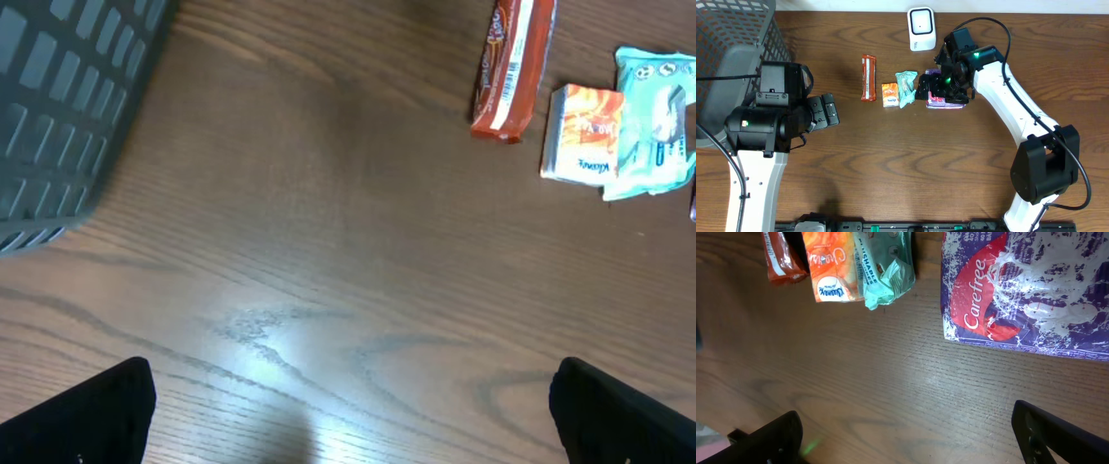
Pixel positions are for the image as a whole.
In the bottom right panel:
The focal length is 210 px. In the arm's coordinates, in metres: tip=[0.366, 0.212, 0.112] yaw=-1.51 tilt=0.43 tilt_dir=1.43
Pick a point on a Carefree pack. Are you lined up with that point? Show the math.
Carefree pack: pixel (1032, 290)
Going straight down, the gripper lands at: (953, 345)
Gap right in the picture ≈ 0.049 m
Gap up in the picture ≈ 0.057 m
Picture right, in the arm's axes = (cos(yaw), sin(yaw)) = (cos(-1.51), sin(-1.51)) = (0.061, -0.998)
Picture up, in the arm's axes = (-sin(yaw), cos(yaw)) = (0.998, 0.061)
Move = gap right × picture right + gap up × picture up = 0.049 × (0.061, -0.998) + 0.057 × (0.998, 0.061) = (0.060, -0.045) m
New position = tip + move = (0.366, 0.212) + (0.060, -0.045) = (0.426, 0.167) m
Length of the move = √(0.060² + (-0.045)²) = 0.075 m
Lined up (within 0.02 m)? 0.075 ≥ 0.02, so no
